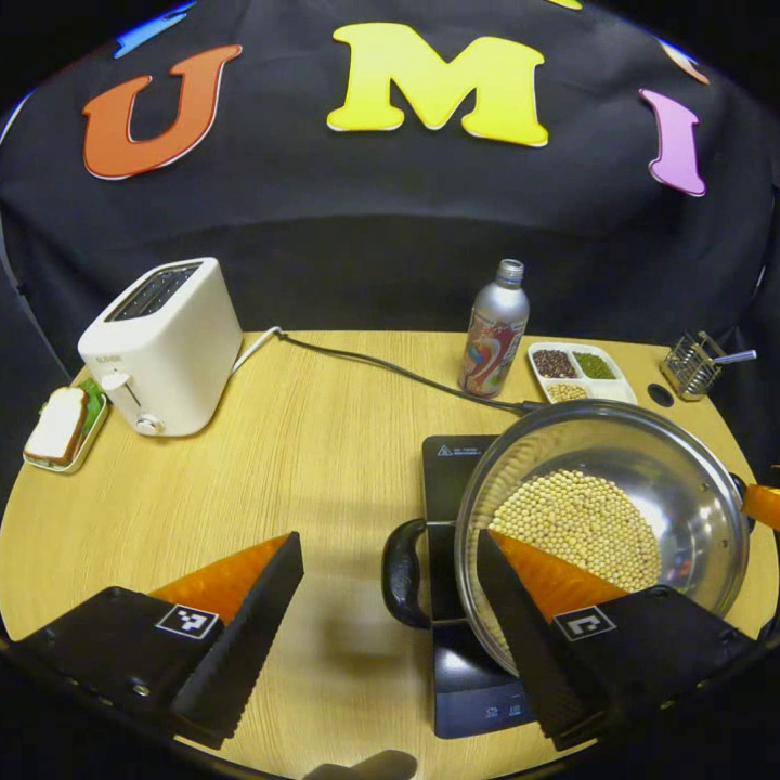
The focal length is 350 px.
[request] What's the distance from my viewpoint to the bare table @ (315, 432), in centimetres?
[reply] Roughly 31.4 centimetres.
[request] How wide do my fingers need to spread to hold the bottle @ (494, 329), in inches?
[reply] roughly 1.9 inches
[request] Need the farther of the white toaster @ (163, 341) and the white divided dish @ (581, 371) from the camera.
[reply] The farther one is the white divided dish.
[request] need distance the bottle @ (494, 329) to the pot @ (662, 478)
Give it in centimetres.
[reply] It comes to 21.3 centimetres.
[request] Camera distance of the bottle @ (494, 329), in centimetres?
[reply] The bottle @ (494, 329) sits about 28.4 centimetres away.
